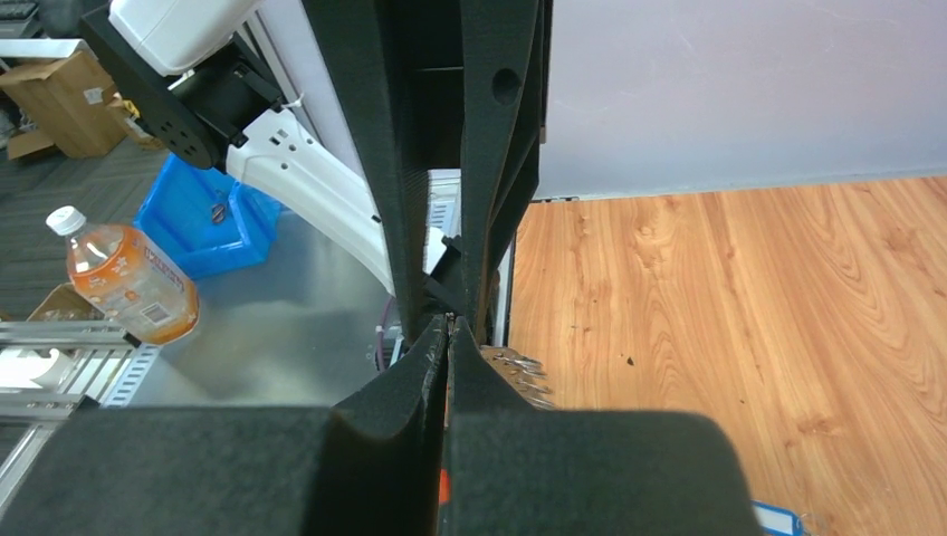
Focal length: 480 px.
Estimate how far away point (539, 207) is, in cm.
68.2
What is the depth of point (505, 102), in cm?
13.3
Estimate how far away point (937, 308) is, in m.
0.470
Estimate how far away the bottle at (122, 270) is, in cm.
54.1
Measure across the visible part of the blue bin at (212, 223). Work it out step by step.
True size ≈ 19.3 cm
Edge pixels: (147, 194), (267, 256)
Apparent size = sqrt((267 - 147)^2 + (256 - 194)^2) = 135 px
